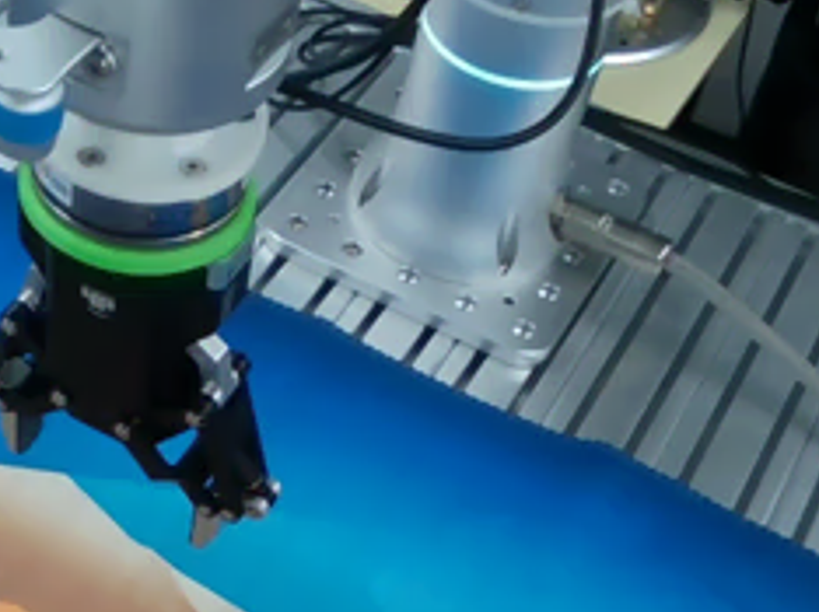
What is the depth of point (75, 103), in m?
0.518
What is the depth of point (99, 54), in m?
0.499
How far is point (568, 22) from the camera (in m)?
0.981
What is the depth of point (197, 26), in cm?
49.0
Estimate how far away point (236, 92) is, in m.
0.520
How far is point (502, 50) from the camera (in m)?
1.000
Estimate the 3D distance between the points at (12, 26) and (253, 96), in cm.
8.4
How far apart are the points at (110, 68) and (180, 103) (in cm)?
2.6
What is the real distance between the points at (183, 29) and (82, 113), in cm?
4.9
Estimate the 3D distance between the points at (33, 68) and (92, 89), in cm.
2.5
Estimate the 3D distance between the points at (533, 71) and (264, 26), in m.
0.552
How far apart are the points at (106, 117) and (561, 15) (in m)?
0.551
